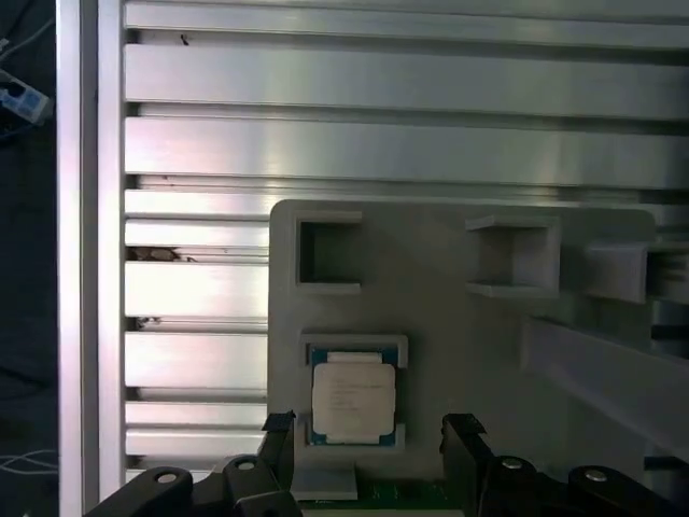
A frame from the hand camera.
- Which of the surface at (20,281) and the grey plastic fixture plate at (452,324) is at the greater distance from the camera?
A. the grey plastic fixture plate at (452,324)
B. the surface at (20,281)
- B
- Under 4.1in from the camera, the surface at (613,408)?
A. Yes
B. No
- B
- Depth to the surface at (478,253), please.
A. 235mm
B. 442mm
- A
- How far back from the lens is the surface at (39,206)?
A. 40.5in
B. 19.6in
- A
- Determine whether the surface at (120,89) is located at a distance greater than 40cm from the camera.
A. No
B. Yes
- A
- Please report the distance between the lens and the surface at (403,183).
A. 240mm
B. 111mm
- A
